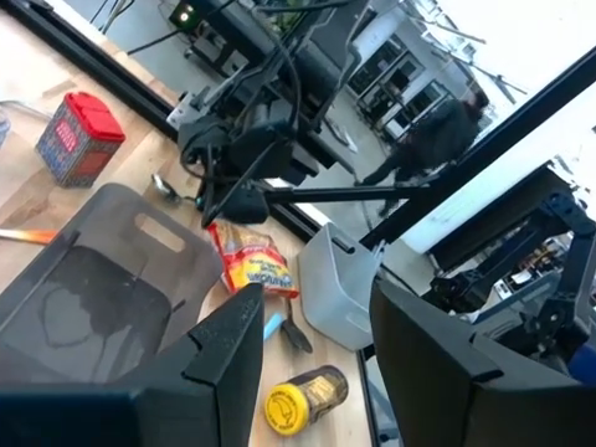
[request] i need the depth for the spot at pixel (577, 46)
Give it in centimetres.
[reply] 442.8 cm.
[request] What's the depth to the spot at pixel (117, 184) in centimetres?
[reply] 36.3 cm.
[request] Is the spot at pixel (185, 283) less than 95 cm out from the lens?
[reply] Yes.
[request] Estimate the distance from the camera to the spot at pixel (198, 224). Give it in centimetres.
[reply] 57.0 cm.
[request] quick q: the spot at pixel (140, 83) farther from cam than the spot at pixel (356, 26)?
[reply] Yes.
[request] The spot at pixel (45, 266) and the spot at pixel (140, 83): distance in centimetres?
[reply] 44.9 cm.
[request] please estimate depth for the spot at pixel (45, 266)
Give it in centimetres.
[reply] 33.2 cm.
